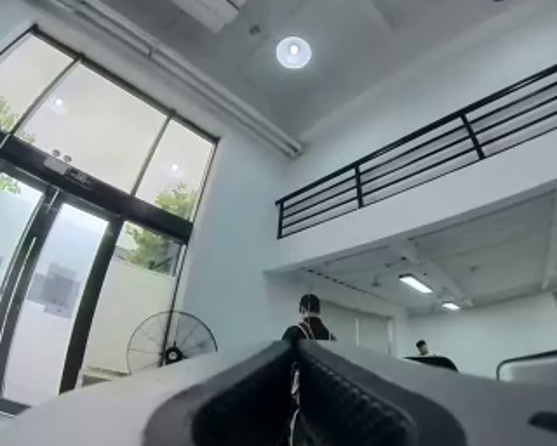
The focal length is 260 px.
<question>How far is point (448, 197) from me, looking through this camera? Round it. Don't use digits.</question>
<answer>Two hundred forty-five centimetres.</answer>
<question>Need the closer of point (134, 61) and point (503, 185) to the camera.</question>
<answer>Point (503, 185).</answer>
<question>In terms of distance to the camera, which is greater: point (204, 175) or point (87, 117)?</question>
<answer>Point (204, 175).</answer>
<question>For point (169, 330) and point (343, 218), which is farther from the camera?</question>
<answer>Point (343, 218).</answer>
